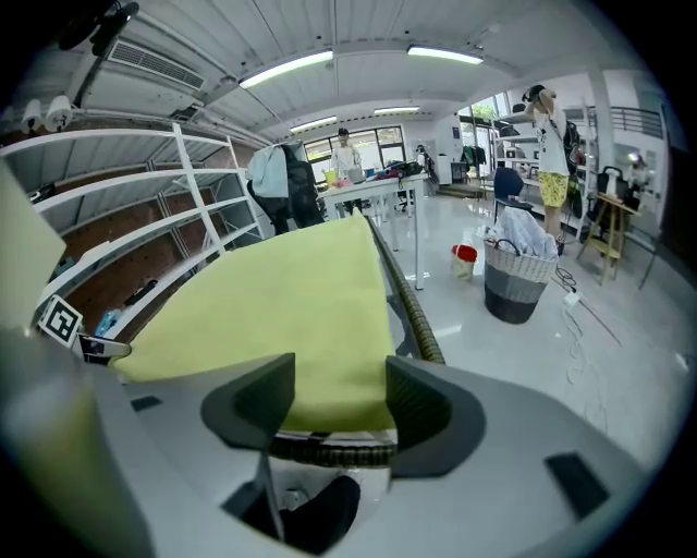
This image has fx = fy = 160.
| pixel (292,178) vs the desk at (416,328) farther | Pixel (292,178). |
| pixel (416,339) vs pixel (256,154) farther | Pixel (256,154). |
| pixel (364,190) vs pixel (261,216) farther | Pixel (261,216). |
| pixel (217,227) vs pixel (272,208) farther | Pixel (217,227). |
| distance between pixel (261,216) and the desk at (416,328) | 299.3 cm. |
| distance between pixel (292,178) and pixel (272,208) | 31.4 cm. |
